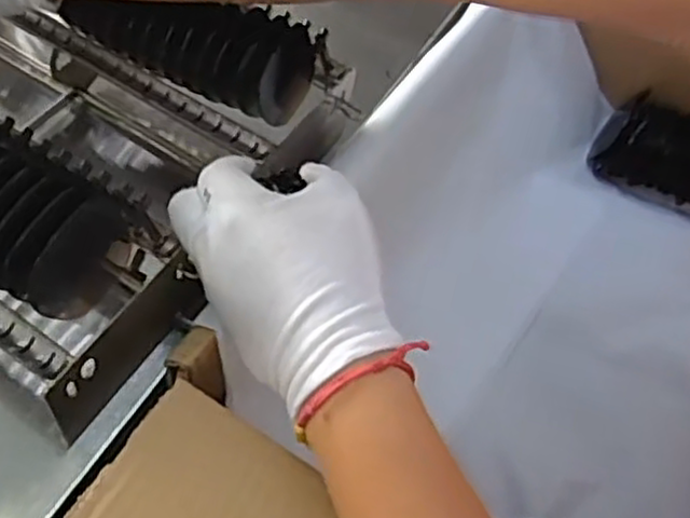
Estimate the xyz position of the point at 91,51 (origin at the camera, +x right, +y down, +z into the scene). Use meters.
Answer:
(-0.147, -0.120, 0.432)

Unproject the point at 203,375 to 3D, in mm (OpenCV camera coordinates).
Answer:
(-68, 54, 372)

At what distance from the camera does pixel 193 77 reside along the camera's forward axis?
0.407m

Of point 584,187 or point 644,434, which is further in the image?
point 584,187

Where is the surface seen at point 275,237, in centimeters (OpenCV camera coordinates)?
(-2.9, -0.9, 32.6)

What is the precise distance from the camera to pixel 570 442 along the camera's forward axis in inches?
19.19

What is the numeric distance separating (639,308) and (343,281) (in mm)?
292

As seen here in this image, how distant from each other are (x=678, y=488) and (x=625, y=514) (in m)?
0.038

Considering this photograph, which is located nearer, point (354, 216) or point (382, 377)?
point (382, 377)

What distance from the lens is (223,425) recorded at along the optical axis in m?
0.355

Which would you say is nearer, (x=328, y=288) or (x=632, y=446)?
(x=328, y=288)

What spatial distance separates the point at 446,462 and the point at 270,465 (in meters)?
0.091

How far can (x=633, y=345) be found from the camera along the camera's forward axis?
1.709ft

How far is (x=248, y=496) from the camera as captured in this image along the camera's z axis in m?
0.339

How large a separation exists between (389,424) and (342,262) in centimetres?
6.9

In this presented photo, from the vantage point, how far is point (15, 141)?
1.182 feet

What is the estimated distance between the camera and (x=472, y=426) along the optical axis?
1.556 feet

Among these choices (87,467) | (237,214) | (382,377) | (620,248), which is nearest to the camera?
(382,377)

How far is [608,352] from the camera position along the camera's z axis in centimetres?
51.8

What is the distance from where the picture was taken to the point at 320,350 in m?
0.305

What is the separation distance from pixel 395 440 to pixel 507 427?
21.3 cm

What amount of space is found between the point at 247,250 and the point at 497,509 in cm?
22.8

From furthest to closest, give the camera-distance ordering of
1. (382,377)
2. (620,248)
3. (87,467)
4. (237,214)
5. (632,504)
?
1. (620,248)
2. (632,504)
3. (87,467)
4. (237,214)
5. (382,377)
